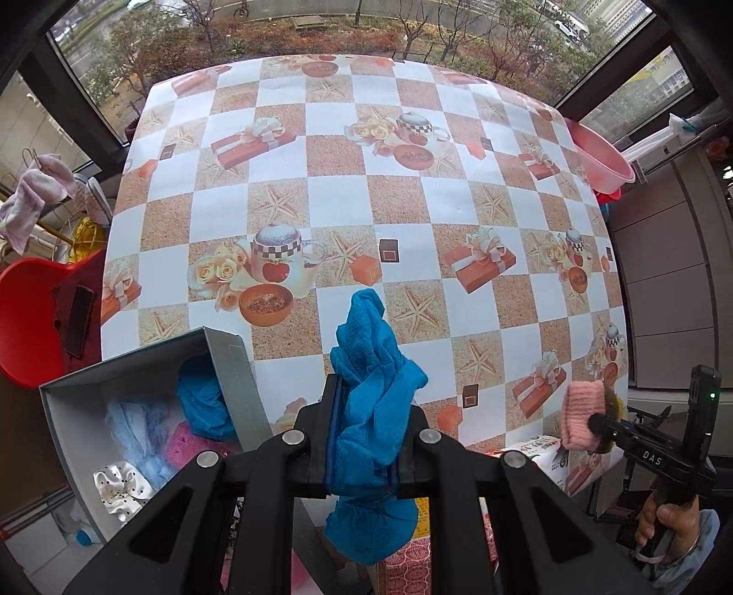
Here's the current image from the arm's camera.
Query: Estimate how far from the lens the table near (339, 192) is.
Result: Approximately 28.2cm.
Query: Length of the straight line joining the surface at (152, 151) and the table near (339, 192)?
Result: Approximately 26.6cm.
Query: How far from the camera would you say the surface at (141, 369) is?
Result: Approximately 20.9cm.
Query: The pale blue fabric near (133, 435) — depth?
Result: Approximately 18.1cm.
Query: Please give distance of the surface at (481, 349) from the surface at (218, 410).
Result: Approximately 26.1cm.
Query: the surface at (152, 151) further than 17cm from cam
Return a boolean.
Result: True
Query: Which one's further back, the surface at (218, 410) or the surface at (281, 159)?
Result: The surface at (281, 159).
